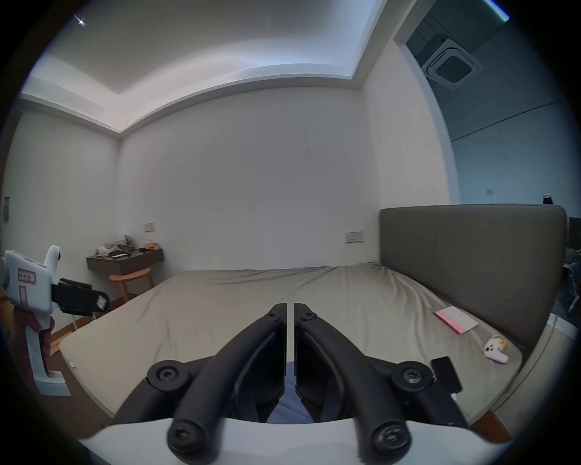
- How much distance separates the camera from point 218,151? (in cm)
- Approximately 146.1 cm.
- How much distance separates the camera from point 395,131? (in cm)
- Approximately 104.2 cm.
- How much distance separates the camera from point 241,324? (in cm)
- Approximately 71.4 cm.
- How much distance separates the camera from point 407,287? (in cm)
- Approximately 89.3 cm.
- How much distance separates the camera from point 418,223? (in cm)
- Approximately 89.4 cm.
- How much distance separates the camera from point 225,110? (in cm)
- Approximately 141.6 cm.
